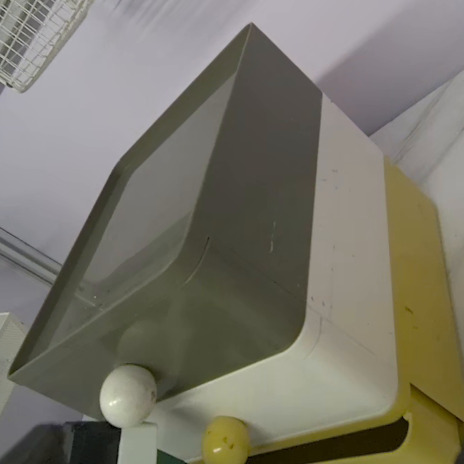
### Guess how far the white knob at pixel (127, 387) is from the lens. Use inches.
9 in

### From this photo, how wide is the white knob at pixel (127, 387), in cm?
3 cm

